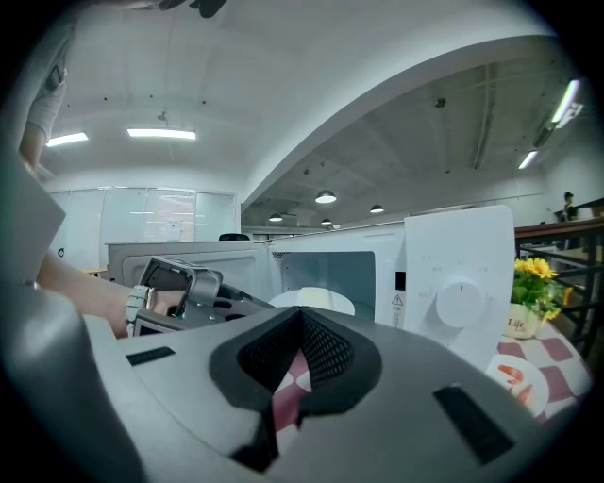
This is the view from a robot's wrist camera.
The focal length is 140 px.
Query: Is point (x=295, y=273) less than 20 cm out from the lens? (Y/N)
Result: N
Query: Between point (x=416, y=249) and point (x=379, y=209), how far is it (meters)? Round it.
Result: About 5.66 m
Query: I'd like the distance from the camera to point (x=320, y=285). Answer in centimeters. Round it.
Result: About 52 cm
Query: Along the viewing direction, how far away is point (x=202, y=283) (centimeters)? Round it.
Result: About 12 cm
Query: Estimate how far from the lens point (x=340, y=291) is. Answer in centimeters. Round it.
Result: About 51 cm
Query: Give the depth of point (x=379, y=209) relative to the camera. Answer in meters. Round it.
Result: About 4.90 m
